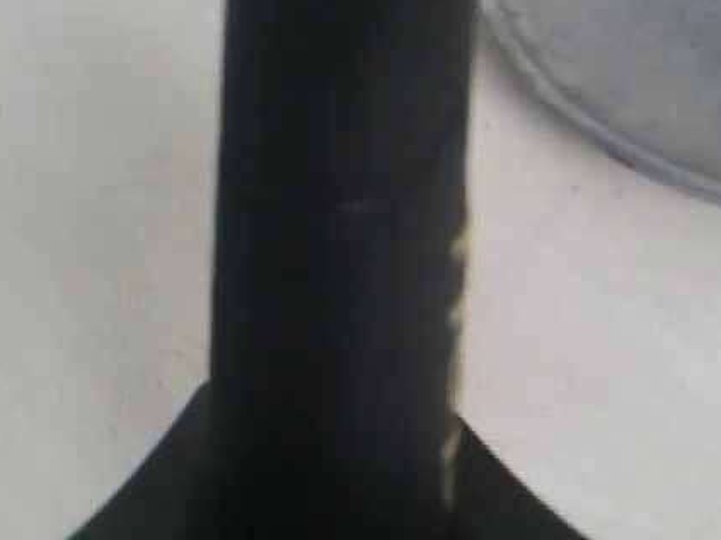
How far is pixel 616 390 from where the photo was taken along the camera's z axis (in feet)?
0.621

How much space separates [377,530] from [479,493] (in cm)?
1.2

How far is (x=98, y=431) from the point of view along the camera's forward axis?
0.267m

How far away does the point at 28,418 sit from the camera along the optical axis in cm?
28.5

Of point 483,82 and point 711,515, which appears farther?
point 483,82

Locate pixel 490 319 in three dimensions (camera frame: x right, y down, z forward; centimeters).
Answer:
(3.1, 1.2, 20.8)

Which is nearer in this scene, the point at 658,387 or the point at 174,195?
the point at 658,387

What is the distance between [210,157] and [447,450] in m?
0.192

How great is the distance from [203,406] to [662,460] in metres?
0.112

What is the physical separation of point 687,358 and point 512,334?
0.038 m

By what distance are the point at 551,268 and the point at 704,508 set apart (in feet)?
0.193

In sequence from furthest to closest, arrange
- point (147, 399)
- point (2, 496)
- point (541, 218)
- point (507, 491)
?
point (2, 496)
point (147, 399)
point (541, 218)
point (507, 491)

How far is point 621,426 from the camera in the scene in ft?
0.614

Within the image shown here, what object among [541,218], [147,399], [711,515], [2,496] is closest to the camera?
[711,515]

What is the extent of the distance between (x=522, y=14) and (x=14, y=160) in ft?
0.704

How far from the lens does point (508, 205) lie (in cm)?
21.2

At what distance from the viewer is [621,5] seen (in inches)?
8.03

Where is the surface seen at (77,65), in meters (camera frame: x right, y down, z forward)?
(-0.112, -0.081, 0.322)

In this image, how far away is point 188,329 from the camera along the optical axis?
0.257m

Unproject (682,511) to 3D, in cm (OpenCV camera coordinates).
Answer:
(6.4, 4.8, 17.8)

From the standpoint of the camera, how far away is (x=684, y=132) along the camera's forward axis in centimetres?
18.6

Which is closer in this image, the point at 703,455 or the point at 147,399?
the point at 703,455

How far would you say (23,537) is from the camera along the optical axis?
10.73 inches
